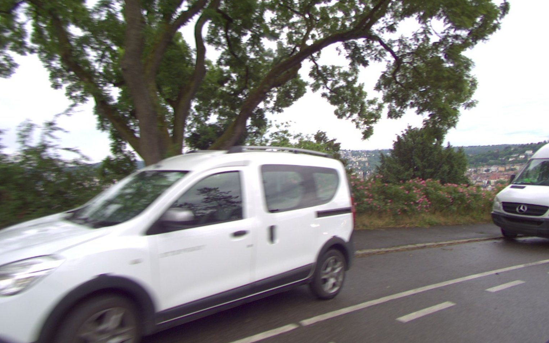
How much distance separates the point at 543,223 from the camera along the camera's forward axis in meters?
8.45

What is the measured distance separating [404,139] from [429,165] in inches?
84.0

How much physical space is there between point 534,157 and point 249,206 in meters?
9.83

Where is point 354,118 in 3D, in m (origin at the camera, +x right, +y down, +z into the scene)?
(3.72, -2.37, 16.90)

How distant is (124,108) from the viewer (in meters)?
9.25

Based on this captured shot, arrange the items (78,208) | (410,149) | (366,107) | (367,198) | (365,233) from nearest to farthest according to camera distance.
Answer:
(78,208) < (365,233) < (367,198) < (366,107) < (410,149)

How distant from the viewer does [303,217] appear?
13.4 feet

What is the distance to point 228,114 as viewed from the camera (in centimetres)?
1396

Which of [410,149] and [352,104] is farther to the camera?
[410,149]

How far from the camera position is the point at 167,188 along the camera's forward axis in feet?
9.88

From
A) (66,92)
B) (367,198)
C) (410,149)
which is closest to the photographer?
(367,198)

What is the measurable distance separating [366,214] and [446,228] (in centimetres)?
226

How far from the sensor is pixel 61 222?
3021mm

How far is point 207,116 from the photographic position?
1814cm

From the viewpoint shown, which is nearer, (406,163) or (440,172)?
(440,172)

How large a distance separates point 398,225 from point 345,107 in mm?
7726

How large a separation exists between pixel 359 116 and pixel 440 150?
7.74 metres

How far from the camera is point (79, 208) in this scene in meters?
3.77

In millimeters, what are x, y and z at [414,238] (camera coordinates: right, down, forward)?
(3437, 1586, 8971)

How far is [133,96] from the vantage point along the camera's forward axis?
7359mm

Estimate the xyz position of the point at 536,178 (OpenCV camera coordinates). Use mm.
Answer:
(6738, 175, 9547)

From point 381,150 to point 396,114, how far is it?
372 inches

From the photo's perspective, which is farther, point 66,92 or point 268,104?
point 268,104
